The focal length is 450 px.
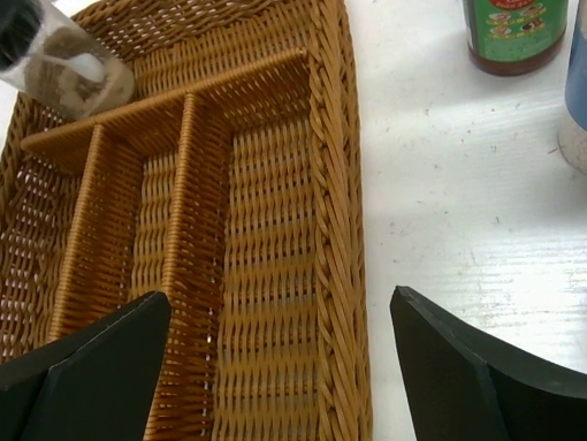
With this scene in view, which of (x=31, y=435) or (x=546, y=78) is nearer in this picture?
(x=31, y=435)

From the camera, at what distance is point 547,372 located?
0.076 meters

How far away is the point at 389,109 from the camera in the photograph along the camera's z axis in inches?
11.93

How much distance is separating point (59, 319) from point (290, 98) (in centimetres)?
20.5

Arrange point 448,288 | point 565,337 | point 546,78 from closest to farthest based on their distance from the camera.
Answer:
point 565,337
point 448,288
point 546,78

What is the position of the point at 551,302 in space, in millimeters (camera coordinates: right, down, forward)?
(128, 41, 221)

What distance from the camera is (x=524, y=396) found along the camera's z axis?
64 mm

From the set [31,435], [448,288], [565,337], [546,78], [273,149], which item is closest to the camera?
[31,435]

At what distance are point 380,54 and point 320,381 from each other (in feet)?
0.764

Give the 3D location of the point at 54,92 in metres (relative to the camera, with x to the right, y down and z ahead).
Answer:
(-0.179, -0.096, 0.342)

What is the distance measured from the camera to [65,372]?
0.082 metres

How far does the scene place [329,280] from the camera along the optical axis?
209 millimetres

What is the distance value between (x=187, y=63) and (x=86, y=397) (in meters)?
0.354

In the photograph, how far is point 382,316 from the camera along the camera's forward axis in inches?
10.02

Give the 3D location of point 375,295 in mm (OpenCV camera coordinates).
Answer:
(48, 43, 260)

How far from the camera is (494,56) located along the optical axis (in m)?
0.262

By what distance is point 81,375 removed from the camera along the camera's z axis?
0.287 ft

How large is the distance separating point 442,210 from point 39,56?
0.949 ft

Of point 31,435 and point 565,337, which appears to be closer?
point 31,435

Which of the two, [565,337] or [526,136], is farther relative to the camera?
[526,136]

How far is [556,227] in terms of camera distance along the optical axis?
0.233 meters

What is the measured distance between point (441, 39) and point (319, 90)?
111 mm

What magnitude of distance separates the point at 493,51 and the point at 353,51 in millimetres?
106
